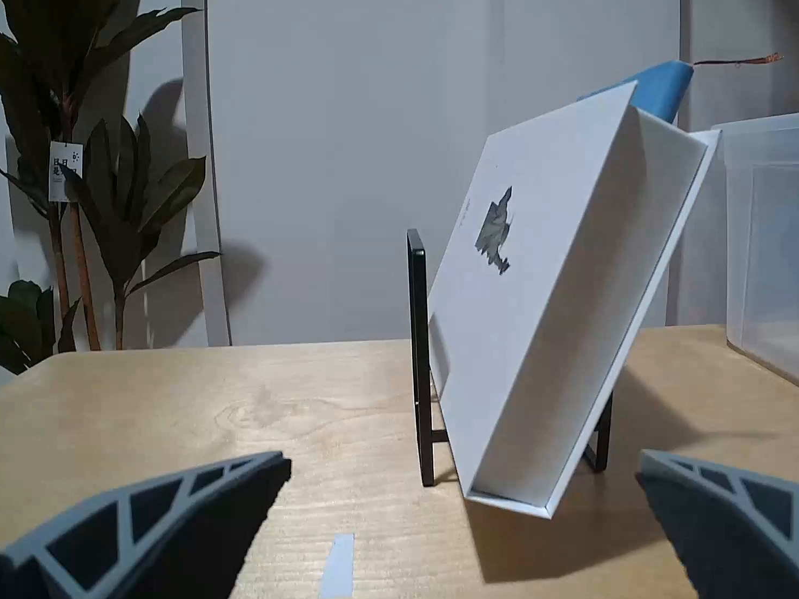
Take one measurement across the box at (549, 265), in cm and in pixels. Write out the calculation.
Physical span ~ 16.6 cm
Edges: (459, 480), (626, 84)
Span in pixels = sqrt((626 - 459)**2 + (480 - 84)**2) = 430 px
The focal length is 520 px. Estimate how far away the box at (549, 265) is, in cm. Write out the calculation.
Depth = focal length * physical span / span in pixels = 520 * 16.6 / 430 = 20.1 cm
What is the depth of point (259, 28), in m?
1.361
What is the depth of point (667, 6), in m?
1.347
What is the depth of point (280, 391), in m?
0.431
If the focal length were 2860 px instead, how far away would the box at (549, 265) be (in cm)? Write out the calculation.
Depth = focal length * physical span / span in pixels = 2860 * 16.6 / 430 = 110.4 cm
